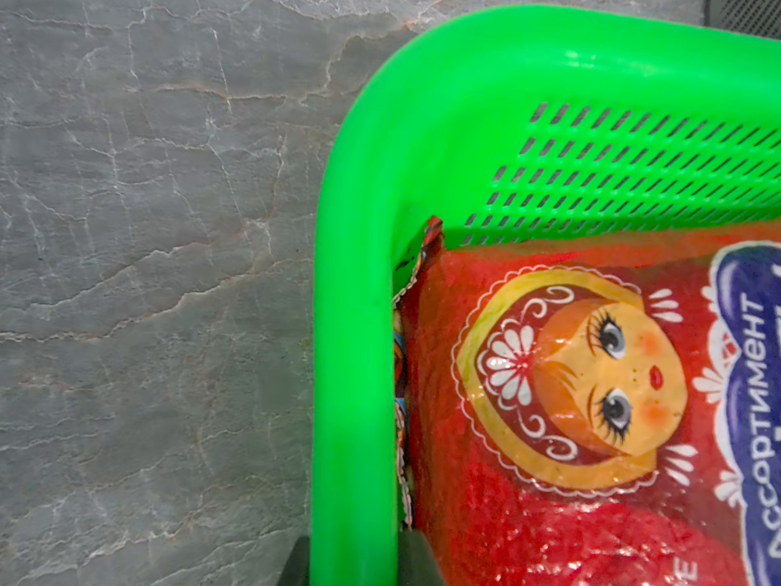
For a straight-on approach to the green basket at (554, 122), what lateral and vertical repositioning does the gripper need first? Use a full sentence. Answer: 6.1 centimeters to the right and 8.4 centimeters up should do it.
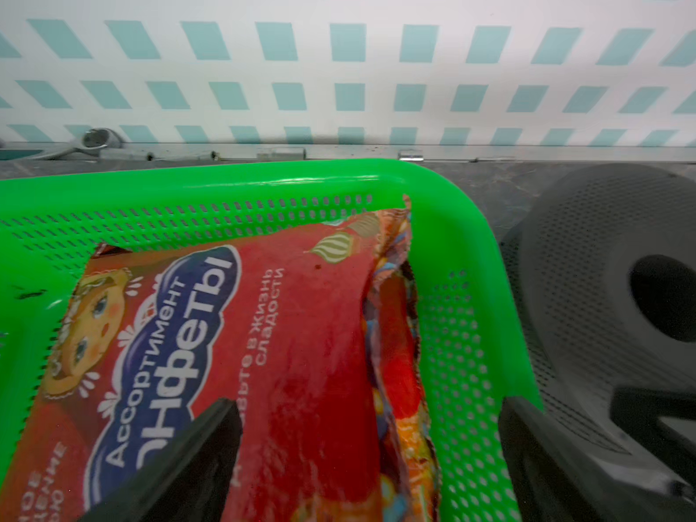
For a straight-on approach to the green basket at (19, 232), what lateral and vertical repositioning does the gripper need first? Use a full sentence. Answer: 22.5 centimeters to the left and 1.0 centimeters up should do it.
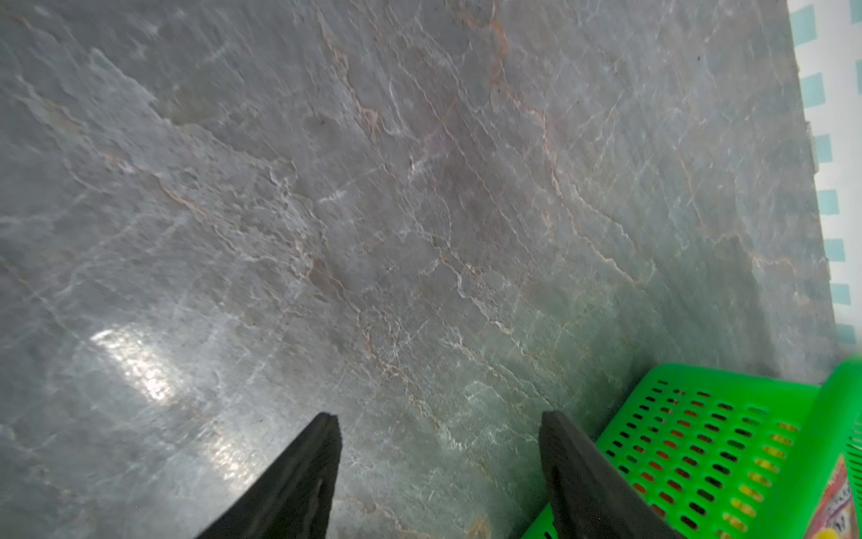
For a straight-on approach to the basket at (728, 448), what lateral and vertical repositioning does the gripper need first? Use a full sentence. Answer: 14.5 centimeters to the right and 5.6 centimeters down should do it.
